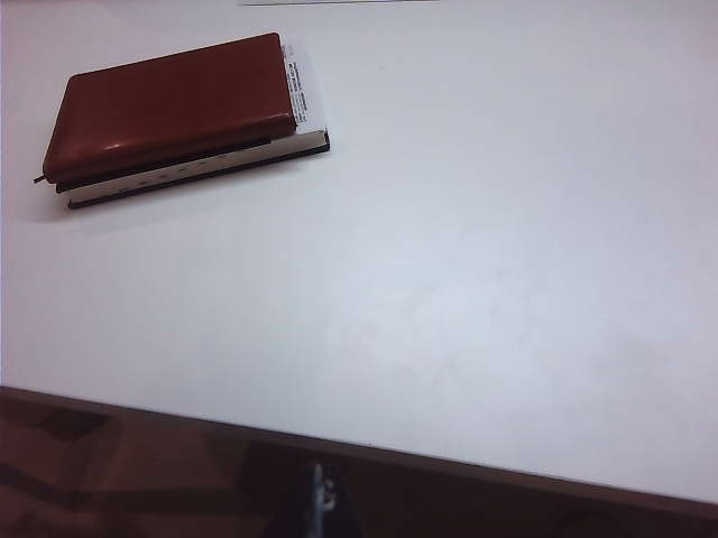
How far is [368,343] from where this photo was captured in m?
0.346

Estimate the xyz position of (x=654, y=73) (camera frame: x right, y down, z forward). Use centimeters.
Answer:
(27.4, -18.4, 48.5)

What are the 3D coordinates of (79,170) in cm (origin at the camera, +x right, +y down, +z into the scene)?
(-24.9, -8.4, 44.5)

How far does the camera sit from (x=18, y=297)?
0.411 meters

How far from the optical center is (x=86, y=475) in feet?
3.561

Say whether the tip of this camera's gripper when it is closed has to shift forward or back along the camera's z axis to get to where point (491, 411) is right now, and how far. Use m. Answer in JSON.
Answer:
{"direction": "forward", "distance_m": 0.210}

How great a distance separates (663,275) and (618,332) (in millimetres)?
59

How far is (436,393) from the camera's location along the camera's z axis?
31.8 centimetres

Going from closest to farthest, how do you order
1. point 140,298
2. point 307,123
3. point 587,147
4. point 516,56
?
point 140,298
point 587,147
point 307,123
point 516,56

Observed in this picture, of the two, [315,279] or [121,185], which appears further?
[121,185]

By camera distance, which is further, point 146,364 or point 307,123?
point 307,123

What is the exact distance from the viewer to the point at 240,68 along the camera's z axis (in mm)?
498

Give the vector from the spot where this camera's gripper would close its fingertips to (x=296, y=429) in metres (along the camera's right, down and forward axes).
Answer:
(-0.033, 0.063, 0.219)

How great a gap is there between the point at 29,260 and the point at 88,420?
0.875 meters

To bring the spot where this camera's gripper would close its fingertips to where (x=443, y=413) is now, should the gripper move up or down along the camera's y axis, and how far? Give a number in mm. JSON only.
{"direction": "down", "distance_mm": 51}

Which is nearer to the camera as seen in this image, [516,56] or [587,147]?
[587,147]

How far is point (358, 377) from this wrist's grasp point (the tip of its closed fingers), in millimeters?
238

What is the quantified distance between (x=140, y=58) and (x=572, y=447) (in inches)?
24.81

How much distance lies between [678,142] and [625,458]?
0.914 ft

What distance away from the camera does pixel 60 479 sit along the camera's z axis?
1.088 metres

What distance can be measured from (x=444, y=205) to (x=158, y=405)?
25.7 cm

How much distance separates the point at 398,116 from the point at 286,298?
226 millimetres

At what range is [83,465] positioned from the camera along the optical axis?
109.9 cm

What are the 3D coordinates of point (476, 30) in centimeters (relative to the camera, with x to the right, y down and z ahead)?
(12.4, -26.4, 57.2)

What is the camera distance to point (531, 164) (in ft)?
1.416

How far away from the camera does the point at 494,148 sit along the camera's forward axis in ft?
1.475

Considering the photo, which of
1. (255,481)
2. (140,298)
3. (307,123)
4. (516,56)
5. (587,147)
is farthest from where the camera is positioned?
(255,481)
